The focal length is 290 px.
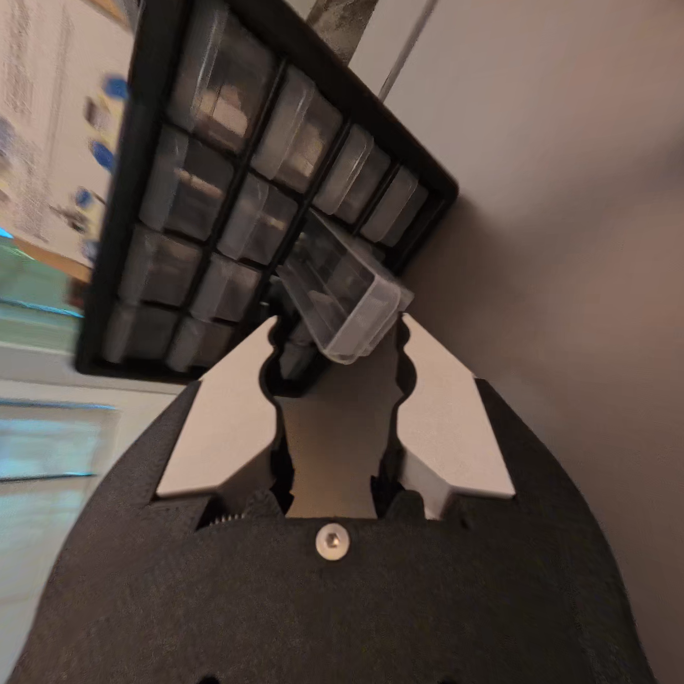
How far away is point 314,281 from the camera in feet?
0.711

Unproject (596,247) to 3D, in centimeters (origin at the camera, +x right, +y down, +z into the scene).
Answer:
(14.2, -5.3, 16.0)

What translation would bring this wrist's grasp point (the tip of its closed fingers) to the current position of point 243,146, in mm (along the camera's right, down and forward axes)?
(-58, -102, 19)

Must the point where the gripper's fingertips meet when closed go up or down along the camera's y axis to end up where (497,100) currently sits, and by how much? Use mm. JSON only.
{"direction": "up", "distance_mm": 179}

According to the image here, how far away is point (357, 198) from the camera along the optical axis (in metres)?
0.218

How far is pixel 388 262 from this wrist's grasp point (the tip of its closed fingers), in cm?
12.7

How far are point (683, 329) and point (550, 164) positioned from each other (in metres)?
0.126

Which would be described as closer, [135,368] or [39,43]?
[135,368]

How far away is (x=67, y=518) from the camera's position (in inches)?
85.23

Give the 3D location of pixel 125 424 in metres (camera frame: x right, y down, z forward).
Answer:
(-2.138, 0.813, 2.840)

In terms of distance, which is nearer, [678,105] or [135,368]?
[678,105]

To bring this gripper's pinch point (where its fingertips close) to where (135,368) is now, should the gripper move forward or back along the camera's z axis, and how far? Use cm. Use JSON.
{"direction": "forward", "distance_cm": 8.2}

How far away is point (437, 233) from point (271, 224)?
13.9cm

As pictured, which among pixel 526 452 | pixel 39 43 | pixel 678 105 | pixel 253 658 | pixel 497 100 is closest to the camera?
pixel 253 658

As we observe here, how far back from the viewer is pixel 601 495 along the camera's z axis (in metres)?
0.137

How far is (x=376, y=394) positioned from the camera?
26.2 centimetres

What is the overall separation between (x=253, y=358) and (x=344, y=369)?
20.5 centimetres

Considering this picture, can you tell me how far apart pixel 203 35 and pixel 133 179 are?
75mm

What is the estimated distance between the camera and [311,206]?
8.21 inches

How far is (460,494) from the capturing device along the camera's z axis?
0.201 feet

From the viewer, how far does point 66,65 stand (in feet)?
0.979

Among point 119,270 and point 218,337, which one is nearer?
point 119,270

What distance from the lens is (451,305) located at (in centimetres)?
22.2

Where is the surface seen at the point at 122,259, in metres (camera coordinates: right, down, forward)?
(-0.138, -0.052, 0.179)

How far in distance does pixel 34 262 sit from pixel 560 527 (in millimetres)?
5689

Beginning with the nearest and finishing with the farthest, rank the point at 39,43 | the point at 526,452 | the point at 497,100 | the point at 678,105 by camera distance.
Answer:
the point at 526,452 < the point at 678,105 < the point at 497,100 < the point at 39,43

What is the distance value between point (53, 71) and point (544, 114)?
1.544 feet
